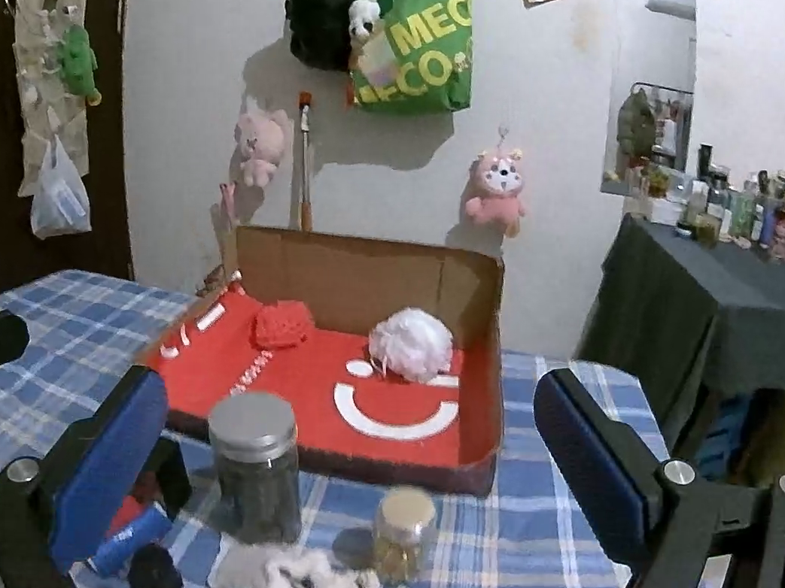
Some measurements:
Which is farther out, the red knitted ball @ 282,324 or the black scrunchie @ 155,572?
the red knitted ball
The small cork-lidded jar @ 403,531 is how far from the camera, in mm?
roughly 250 millimeters
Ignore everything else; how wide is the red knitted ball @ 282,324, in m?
roughly 0.078 meters
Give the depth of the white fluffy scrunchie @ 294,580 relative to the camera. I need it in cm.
roughly 25.5 centimeters
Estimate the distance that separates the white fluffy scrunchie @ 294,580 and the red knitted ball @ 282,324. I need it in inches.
roughly 13.7 inches
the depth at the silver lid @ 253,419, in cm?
roughly 27.8 centimeters
